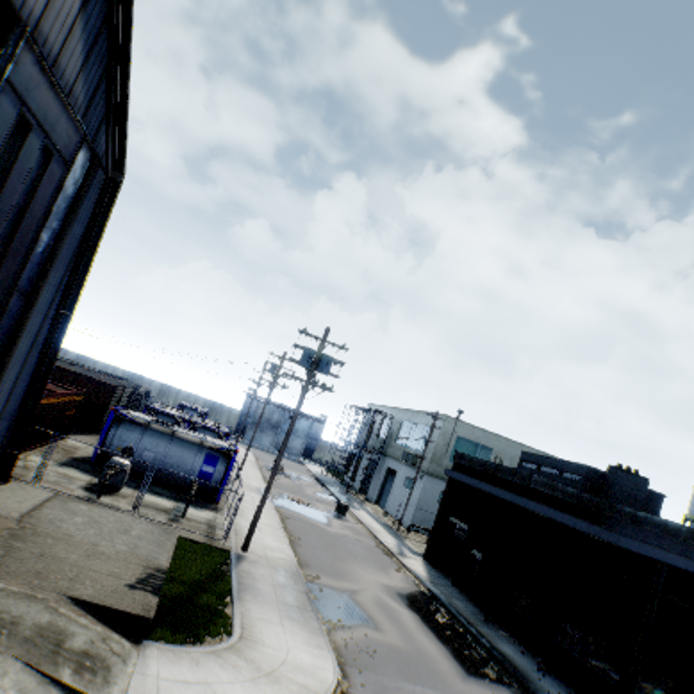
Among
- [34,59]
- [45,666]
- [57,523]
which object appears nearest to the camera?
[45,666]

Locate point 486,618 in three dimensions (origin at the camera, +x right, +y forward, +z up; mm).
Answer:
(6642, 26818, -12876)

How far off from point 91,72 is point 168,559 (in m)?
13.9

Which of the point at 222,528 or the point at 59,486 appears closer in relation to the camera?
the point at 59,486

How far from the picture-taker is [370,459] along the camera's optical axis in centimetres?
6107

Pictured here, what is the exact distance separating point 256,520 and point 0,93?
17.7 metres

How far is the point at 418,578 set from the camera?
1199 inches

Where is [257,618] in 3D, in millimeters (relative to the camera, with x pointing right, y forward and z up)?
(-2624, 17082, -8089)

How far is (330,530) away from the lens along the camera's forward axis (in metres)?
36.0

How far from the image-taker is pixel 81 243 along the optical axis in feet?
61.1

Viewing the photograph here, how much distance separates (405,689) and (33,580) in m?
10.3

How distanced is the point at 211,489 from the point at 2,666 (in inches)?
845

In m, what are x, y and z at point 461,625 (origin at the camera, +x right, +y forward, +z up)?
(5.02, 24.69, -12.15)

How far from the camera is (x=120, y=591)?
14336mm

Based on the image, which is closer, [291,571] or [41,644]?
[41,644]

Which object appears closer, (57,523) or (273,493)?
(57,523)

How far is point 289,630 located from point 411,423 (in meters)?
39.3

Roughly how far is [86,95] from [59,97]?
1.95 meters

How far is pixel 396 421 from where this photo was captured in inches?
2338

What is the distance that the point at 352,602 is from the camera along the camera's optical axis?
22.7 m

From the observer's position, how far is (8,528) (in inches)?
623

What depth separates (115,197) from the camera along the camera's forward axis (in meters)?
19.1

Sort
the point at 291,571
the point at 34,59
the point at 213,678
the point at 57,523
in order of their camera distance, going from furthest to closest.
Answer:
1. the point at 291,571
2. the point at 57,523
3. the point at 213,678
4. the point at 34,59
